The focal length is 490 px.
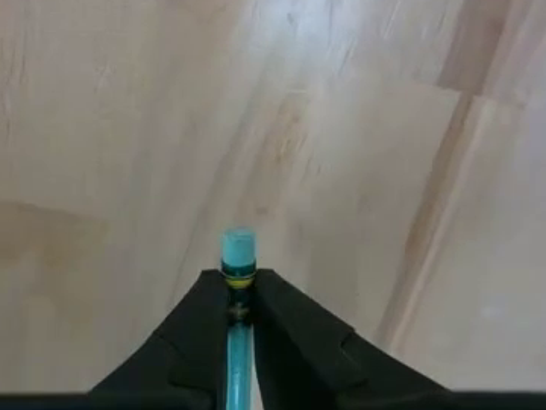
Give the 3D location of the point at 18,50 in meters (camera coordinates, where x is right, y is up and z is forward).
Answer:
(-0.054, 0.033, 0.098)

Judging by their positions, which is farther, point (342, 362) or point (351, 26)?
point (351, 26)

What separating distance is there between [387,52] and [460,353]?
87mm

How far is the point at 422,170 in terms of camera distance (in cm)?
12.5

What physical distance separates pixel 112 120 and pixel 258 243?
0.152 ft

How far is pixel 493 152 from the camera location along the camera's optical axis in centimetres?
12.7

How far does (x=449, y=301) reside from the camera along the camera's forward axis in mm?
140

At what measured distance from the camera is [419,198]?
0.418 ft

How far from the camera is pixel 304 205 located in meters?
0.12

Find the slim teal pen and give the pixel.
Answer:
(234, 371)

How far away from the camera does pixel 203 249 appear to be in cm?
12.2

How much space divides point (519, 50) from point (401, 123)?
0.097ft

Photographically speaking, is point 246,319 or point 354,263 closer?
point 246,319

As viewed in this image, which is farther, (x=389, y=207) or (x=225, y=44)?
(x=389, y=207)

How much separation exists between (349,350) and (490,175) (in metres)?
0.08

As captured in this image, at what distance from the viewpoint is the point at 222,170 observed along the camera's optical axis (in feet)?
0.38

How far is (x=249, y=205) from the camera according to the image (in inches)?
4.71

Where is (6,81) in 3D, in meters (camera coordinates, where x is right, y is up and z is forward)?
(-0.058, 0.027, 0.099)
